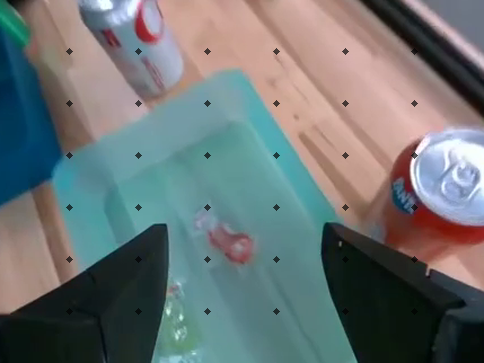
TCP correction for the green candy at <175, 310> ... Left by 0.046m, down by 0.164m
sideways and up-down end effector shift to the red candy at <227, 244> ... Left by 0.001m, down by 0.115m
